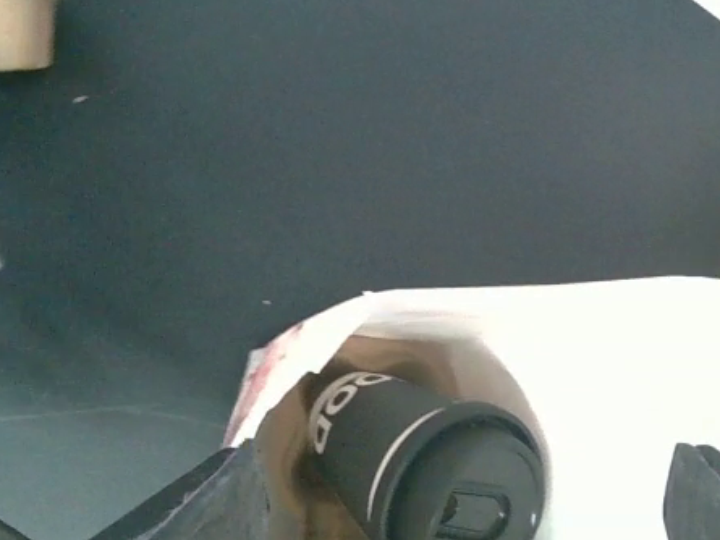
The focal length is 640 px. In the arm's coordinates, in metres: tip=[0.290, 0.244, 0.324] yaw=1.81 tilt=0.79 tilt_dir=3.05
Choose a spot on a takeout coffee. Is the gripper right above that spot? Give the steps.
Takeout coffee: pixel (432, 490)
Where the gripper would land: (313, 454)
Error right in the image ≈ 0.039 m
Error up in the image ≈ -0.013 m
Image right, in the arm's axes = (cos(yaw), sin(yaw)) = (cos(1.81), sin(1.81)) = (-0.237, 0.972)
Image up, in the arm's axes = (-sin(yaw), cos(yaw)) = (-0.972, -0.237)
Move = error right × image right + error up × image up = 0.039 × (-0.237, 0.972) + (-0.013) × (-0.972, -0.237) = (0.003, 0.041) m
Target = tip + move = (0.290, 0.244) + (0.003, 0.041) = (0.293, 0.285) m
Length of the move = √(0.003² + 0.041²) = 0.041 m
Lined up (within 0.02 m)? 0.041 ≥ 0.02, so no
